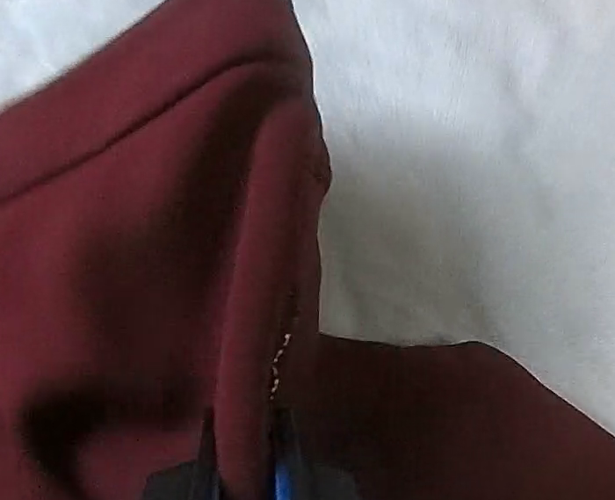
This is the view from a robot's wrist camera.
i need the depth for the point at x=555, y=360
Use cm.
about 20.3 cm
The point at x=589, y=173 nearer to the lens than the point at x=376, y=388?
no
In this picture, how far from the camera is the pale bed sheet at x=554, y=83, in cm? Don't guess: give "skip" if it isn't shown.
about 25.6 cm
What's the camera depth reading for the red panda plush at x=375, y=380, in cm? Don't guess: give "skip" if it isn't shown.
skip
